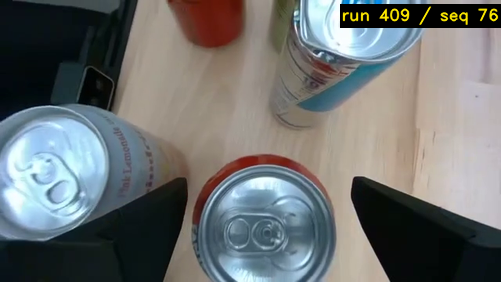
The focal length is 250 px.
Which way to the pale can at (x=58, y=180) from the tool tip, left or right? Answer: left
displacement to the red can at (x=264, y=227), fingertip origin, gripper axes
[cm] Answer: left: 0.4cm, down: 1.0cm, back: 1.4cm
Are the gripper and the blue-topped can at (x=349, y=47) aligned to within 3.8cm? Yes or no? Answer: no
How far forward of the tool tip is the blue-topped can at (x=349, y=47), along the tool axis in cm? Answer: 1.3cm
